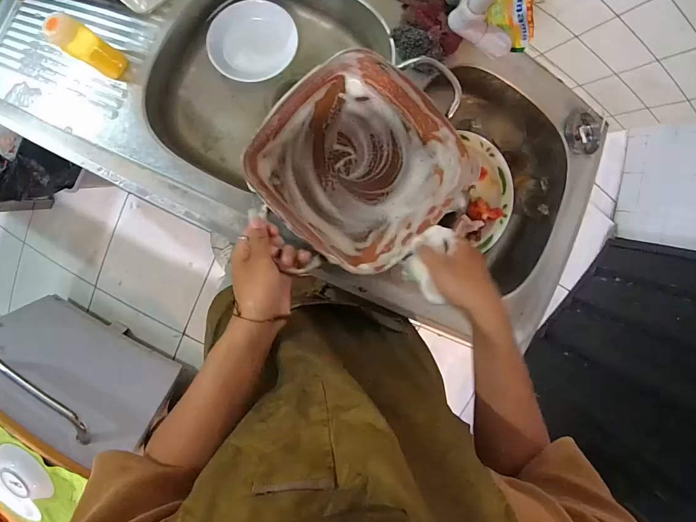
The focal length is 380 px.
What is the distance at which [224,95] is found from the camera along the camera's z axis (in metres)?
0.59

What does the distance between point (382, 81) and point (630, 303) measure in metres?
1.32

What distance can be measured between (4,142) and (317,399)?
32.86 inches

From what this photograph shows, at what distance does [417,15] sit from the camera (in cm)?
50.7

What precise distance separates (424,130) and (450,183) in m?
0.09

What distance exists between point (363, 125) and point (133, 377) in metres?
1.00

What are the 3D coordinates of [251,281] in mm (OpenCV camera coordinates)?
(-101, 22, 396)

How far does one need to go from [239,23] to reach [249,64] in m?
0.08

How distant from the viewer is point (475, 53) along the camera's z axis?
0.57 metres

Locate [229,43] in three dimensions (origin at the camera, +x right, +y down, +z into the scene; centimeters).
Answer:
(-19.7, -37.6, 56.3)

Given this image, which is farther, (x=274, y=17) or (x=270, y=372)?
(x=274, y=17)

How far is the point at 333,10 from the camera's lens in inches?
22.71

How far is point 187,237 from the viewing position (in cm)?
130.0

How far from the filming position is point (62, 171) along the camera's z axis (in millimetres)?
635

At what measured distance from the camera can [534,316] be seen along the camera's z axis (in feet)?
2.12

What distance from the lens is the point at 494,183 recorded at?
63.0 centimetres

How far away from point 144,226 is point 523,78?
1.28m

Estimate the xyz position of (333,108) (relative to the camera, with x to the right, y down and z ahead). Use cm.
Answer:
(-1.8, -21.7, 51.6)

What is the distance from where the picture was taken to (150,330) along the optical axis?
50.50 inches
